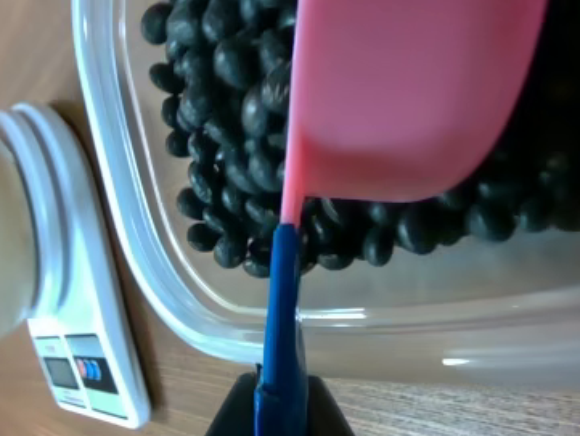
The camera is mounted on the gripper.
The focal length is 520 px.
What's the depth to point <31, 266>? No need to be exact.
I'd say 302 mm.
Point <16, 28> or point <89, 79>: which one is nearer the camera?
That's point <89, 79>.
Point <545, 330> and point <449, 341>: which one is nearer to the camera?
That would be point <545, 330>.
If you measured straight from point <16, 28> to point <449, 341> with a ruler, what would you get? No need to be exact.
The distance is about 389 mm.
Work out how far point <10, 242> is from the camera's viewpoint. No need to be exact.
Estimated at 289 mm.
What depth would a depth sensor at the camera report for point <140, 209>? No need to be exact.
Close to 138 mm.
